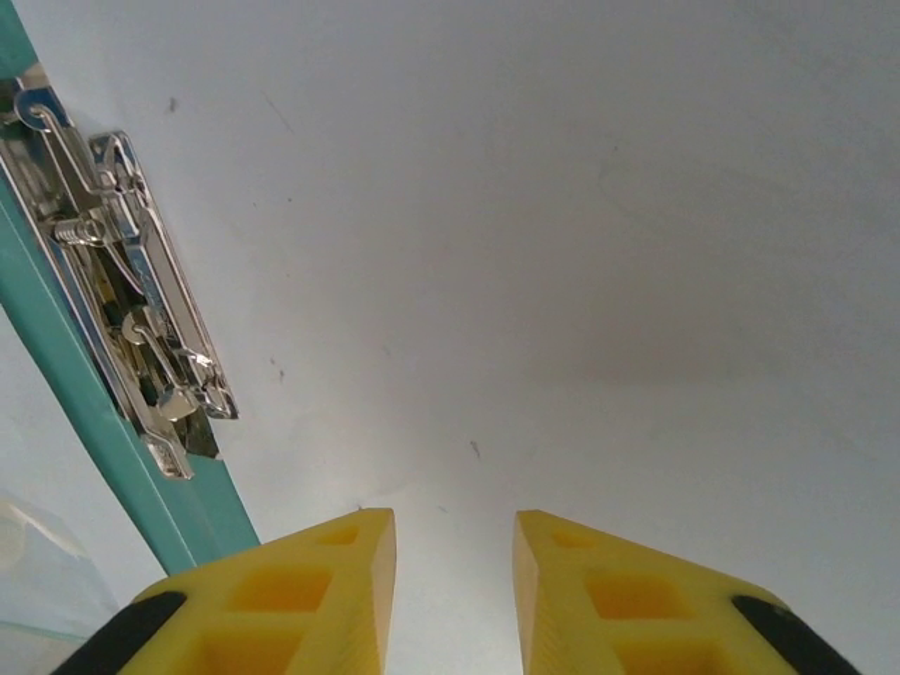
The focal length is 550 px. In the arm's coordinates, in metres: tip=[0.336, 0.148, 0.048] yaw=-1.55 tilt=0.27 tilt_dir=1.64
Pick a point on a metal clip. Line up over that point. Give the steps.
Metal clip: at (89, 207)
Going straight down, the gripper lands at: (492, 431)
Gap right in the picture ≈ -0.090 m
Gap up in the picture ≈ 0.043 m
Picture right, in the arm's axes = (cos(yaw), sin(yaw)) = (cos(-1.55), sin(-1.55)) = (0.021, -1.000)
Picture up, in the arm's axes = (-sin(yaw), cos(yaw)) = (1.000, 0.021)
Move = gap right × picture right + gap up × picture up = -0.090 × (0.021, -1.000) + 0.043 × (1.000, 0.021) = (0.041, 0.091) m
Target = tip + move = (0.336, 0.148) + (0.041, 0.091) = (0.377, 0.239) m
Length of the move = √(0.041² + 0.091²) = 0.100 m
Lined up before the move (within 0.02 m)? 0.100 ≥ 0.02, so no
